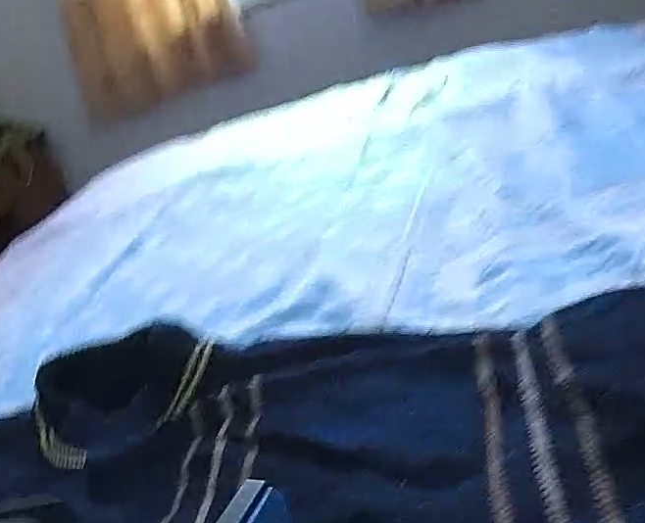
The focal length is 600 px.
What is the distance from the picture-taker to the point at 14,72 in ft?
7.695

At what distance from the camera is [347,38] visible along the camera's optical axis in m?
1.993

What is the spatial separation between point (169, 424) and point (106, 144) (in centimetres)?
233.6

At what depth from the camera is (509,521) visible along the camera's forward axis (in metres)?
0.165

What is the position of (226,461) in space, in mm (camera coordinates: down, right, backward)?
(85, -44, -251)

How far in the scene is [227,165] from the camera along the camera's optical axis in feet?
2.840

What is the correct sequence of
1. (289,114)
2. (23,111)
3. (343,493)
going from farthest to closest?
(23,111), (289,114), (343,493)

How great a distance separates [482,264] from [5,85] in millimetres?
2693

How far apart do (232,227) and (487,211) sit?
0.282 m

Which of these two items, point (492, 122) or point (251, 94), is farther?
point (251, 94)

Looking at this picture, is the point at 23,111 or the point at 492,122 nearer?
the point at 492,122

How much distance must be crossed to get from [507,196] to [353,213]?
0.133m

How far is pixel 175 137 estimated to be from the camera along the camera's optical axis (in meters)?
2.307

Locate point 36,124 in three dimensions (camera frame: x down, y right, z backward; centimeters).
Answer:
(-62.0, -130.0, -242.8)

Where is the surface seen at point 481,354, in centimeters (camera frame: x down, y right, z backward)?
(3.9, 6.6, -24.3)

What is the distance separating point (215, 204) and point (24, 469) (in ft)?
1.373

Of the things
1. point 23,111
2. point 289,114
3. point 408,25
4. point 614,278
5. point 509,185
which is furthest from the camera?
point 23,111

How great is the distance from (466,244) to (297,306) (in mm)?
117

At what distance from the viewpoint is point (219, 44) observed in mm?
2071

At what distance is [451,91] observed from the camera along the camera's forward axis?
0.831m

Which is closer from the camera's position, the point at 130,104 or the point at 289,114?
the point at 289,114

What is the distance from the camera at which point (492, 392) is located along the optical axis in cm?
22.1

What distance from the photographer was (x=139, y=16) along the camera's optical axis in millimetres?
2082
